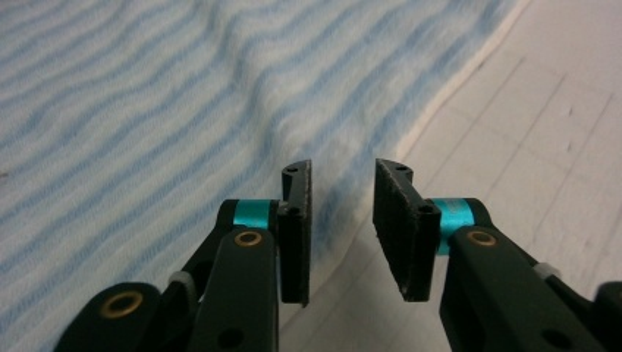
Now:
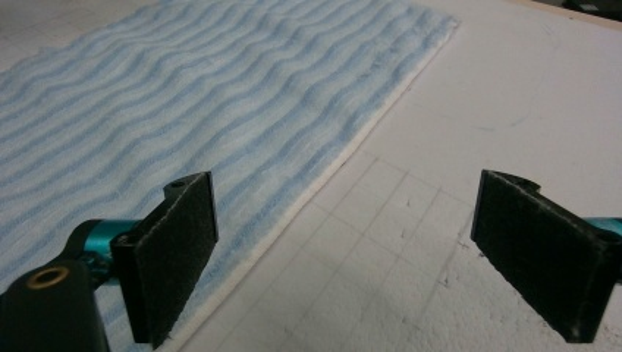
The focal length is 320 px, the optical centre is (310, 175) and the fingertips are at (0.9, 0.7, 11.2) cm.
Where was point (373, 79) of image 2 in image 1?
out of view
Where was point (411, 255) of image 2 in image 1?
[585, 172]
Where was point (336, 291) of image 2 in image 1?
[498, 206]
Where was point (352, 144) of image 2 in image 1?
[496, 35]
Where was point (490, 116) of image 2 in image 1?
out of view
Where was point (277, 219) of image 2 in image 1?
[418, 115]
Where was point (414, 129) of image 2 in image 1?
[567, 24]
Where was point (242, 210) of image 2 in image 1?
[377, 104]
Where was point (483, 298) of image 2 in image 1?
out of view
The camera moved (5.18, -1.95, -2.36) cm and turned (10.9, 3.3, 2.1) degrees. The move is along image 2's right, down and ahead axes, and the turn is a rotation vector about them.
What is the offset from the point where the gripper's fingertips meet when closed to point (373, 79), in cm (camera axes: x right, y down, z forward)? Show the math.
Match in image 1: out of view, so can't triangulate
Estimated depth ≈ 23.6 cm
Right of the camera = (x - centre x) * depth / focal length = (373 - 310) * 23.6 / 320 = 4.6 cm
Down from the camera = (y - centre y) * depth / focal length = (79 - 175) * 23.6 / 320 = -7.1 cm
Offset = (right, down, depth) - fingertips = (4.6, -7.1, 23.6) - (0.9, 0.7, 11.2) = (3.7, -7.8, 12.4) cm
Between the fingers? no
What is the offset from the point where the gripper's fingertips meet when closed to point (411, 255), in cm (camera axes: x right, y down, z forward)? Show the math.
Match in image 1: (585, 172)
Lens distortion: small
Without the rotation = (585, 172) rotated by (-10.9, -3.3, -2.1) degrees = (559, 223)
Shift in x = 559 - 411 = 148 px
Pixels from centre = 559 - 310 = 249 px
Depth = (focal length * move right - pixels from centre * move ahead) / shift = (320 * 5.18 - 249 * (-2.36)) / 148 = (1657.6 - (-587.64)) / 148 = 2245.24 / 148 = 15.2 cm
Right of the camera = (x - centre x) * depth / focal length = (411 - 310) * 15.2 / 320 = 4.8 cm
Down from the camera = (y - centre y) * depth / focal length = (255 - 175) * 15.2 / 320 = 3.8 cm
Offset = (right, down, depth) - fingertips = (4.8, 3.8, 15.2) - (0.9, 0.7, 11.2) = (3.9, 3.1, 4.0) cm
Between the fingers? no
